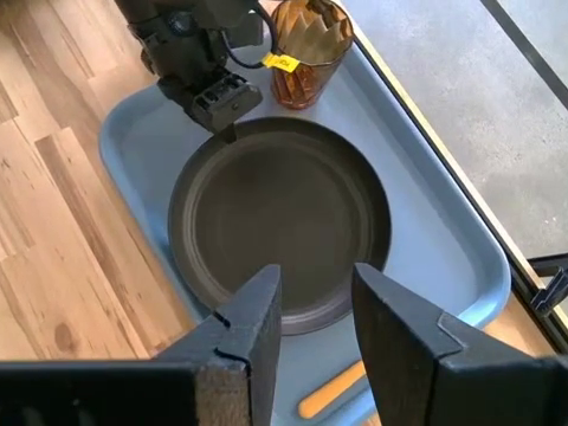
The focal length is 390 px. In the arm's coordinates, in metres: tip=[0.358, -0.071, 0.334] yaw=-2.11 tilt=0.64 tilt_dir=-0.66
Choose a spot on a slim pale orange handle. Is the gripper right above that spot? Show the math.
Slim pale orange handle: pixel (315, 402)
Where the gripper would land: (267, 312)
Offset right in the picture ≈ 0.053 m
Offset up in the picture ≈ -0.095 m
Picture right, in the arm's axes = (cos(yaw), sin(yaw)) = (cos(-2.11), sin(-2.11)) = (-0.513, -0.858)
Picture up, in the arm's axes = (-sin(yaw), cos(yaw)) = (0.858, -0.513)
Move = offset right × picture right + offset up × picture up = 0.053 × (-0.513, -0.858) + (-0.095) × (0.858, -0.513) = (-0.109, 0.003) m
Goal = tip + move = (0.358, -0.071) + (-0.109, 0.003) = (0.249, -0.068) m
Length of the move = √((-0.109)² + 0.003²) = 0.109 m
Lined up (within 0.02 m)? 0.109 ≥ 0.02, so no
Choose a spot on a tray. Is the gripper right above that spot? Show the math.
Tray: pixel (446, 260)
Where the gripper would land: (267, 312)
Offset right in the picture ≈ 0.224 m
Offset up in the picture ≈ 0.063 m
Picture right, in the arm's axes = (cos(yaw), sin(yaw)) = (cos(-2.11), sin(-2.11)) = (-0.513, -0.858)
Picture up, in the arm's axes = (-sin(yaw), cos(yaw)) = (0.858, -0.513)
Move = offset right × picture right + offset up × picture up = 0.224 × (-0.513, -0.858) + 0.063 × (0.858, -0.513) = (-0.061, -0.225) m
Goal = tip + move = (0.358, -0.071) + (-0.061, -0.225) = (0.297, -0.296) m
Length of the move = √((-0.061)² + (-0.225)²) = 0.233 m
Lined up (within 0.02 m)? 0.233 ≥ 0.02, so no
